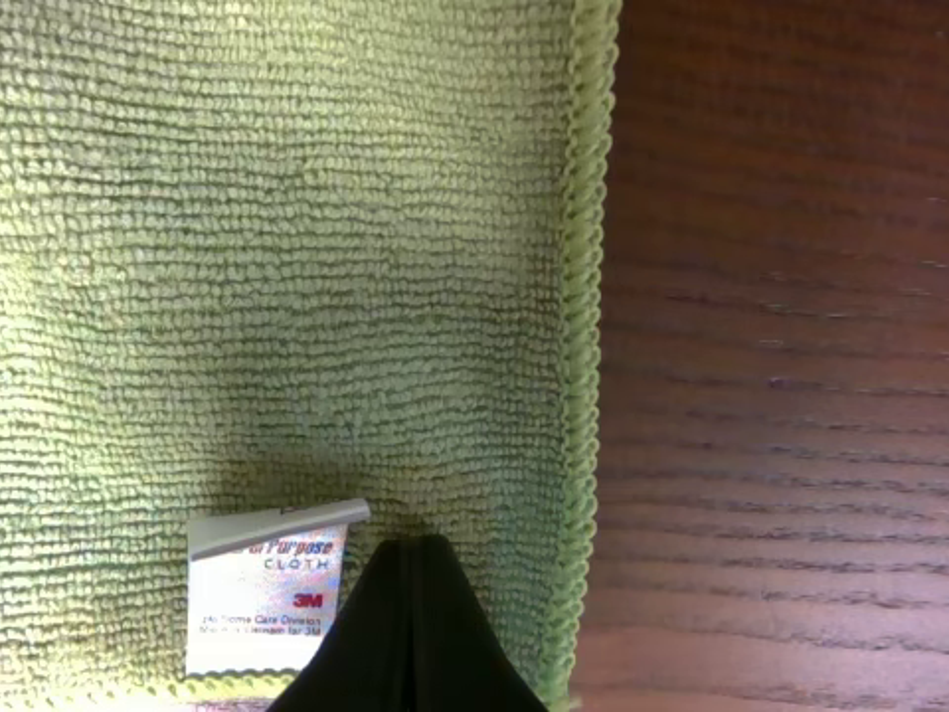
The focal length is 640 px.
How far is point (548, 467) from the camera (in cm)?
9.1
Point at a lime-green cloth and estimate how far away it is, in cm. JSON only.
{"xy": [188, 234], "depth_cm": 7.8}
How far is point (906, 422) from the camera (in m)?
0.101
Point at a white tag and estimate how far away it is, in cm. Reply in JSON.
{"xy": [263, 586], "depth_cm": 8.7}
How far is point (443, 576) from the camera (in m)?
0.080
